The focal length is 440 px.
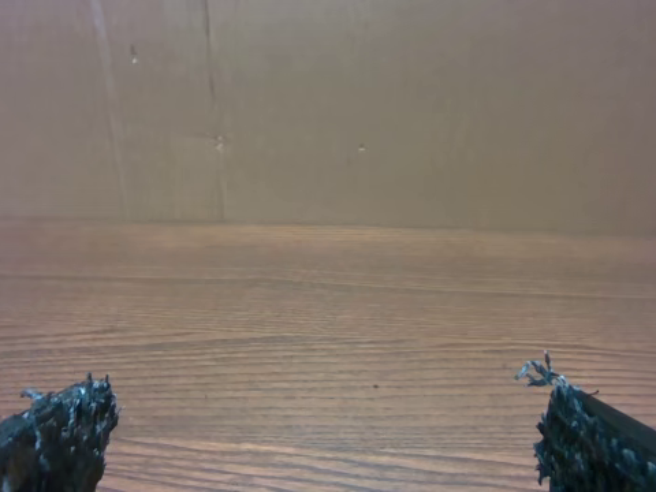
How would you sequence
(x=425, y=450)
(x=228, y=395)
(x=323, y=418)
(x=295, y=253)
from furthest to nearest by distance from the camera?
(x=295, y=253) → (x=228, y=395) → (x=323, y=418) → (x=425, y=450)

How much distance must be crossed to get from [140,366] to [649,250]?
61.6cm

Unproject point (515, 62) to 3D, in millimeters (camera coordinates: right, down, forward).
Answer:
(230, -225, 535)

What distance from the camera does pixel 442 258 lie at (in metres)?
0.545

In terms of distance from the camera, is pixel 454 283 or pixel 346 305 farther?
pixel 454 283

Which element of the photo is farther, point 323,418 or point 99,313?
point 99,313

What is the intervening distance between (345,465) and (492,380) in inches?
5.67

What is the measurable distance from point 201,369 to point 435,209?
391 millimetres

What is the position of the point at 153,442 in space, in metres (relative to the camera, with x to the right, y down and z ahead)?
(-0.119, 0.134, 0.303)

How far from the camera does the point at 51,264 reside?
0.532 meters

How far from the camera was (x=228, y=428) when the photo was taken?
314 mm

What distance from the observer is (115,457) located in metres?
0.292

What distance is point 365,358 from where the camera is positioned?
38.0 centimetres

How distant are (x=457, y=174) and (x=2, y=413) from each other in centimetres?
54.3

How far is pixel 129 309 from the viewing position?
0.446 m

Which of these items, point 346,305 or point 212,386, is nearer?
point 212,386

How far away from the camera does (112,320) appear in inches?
16.90

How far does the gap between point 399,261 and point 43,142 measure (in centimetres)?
51.5

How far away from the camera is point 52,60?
568 millimetres

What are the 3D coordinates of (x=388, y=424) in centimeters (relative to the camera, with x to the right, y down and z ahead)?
(4.4, 12.7, 31.6)

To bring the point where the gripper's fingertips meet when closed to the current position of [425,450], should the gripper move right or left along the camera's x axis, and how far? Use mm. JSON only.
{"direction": "right", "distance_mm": 65}

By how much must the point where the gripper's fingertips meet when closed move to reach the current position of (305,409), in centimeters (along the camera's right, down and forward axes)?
(-1.7, 8.7, 23.4)

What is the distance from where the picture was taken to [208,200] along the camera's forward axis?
0.636m

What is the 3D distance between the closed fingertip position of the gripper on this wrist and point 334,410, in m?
0.249

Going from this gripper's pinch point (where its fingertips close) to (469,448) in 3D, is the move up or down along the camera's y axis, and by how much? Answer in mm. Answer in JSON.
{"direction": "down", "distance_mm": 103}

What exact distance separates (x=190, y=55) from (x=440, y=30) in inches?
12.20

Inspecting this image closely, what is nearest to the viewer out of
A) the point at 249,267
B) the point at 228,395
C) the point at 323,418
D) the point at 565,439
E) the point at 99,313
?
the point at 565,439
